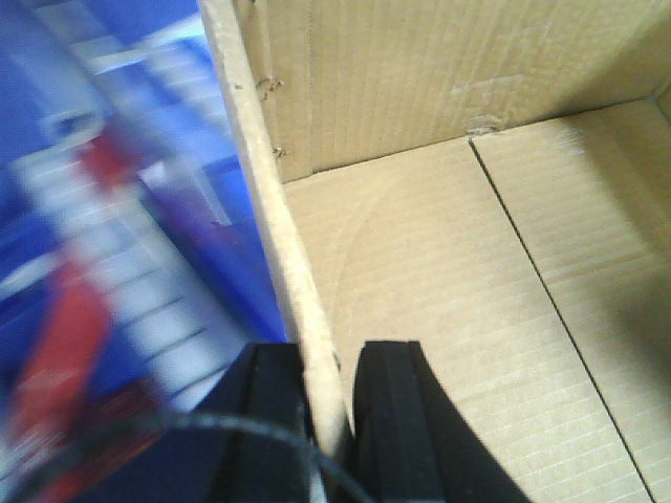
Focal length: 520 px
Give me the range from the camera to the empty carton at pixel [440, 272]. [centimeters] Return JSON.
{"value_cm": 31.0}
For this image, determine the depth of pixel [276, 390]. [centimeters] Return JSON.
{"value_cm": 8.9}
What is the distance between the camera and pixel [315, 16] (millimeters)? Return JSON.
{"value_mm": 224}
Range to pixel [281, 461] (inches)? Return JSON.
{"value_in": 2.9}
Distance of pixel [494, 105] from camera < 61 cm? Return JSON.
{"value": true}
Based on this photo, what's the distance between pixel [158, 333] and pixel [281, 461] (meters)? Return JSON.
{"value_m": 0.326}
